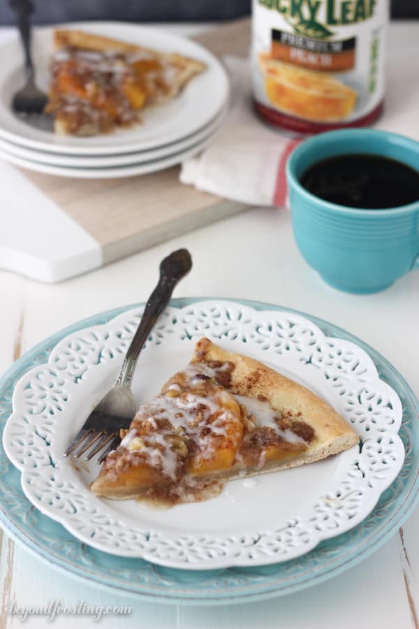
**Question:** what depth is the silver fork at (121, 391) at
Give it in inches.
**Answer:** 25.8 inches

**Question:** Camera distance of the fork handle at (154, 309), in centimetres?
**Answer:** 70.1 centimetres

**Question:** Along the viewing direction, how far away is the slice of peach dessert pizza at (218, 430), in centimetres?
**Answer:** 61.9 centimetres

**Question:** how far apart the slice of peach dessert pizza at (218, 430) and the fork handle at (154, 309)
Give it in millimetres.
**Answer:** 108 millimetres

